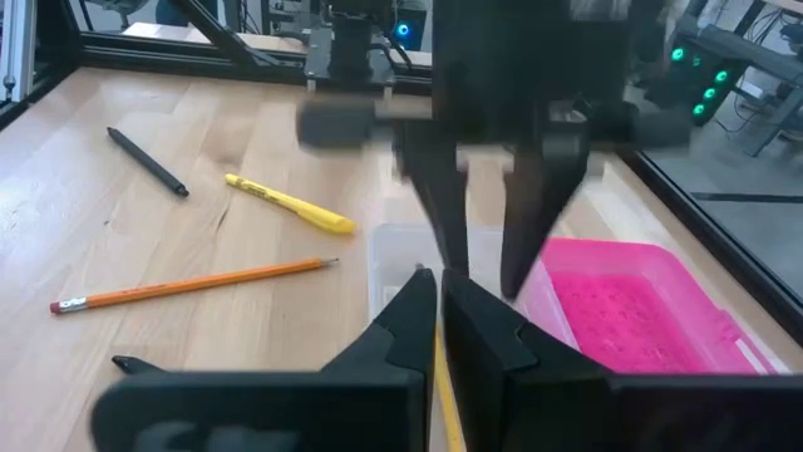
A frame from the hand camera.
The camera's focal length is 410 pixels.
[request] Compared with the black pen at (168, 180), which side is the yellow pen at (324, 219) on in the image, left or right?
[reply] right
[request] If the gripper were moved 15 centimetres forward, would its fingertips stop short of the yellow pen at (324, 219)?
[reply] yes
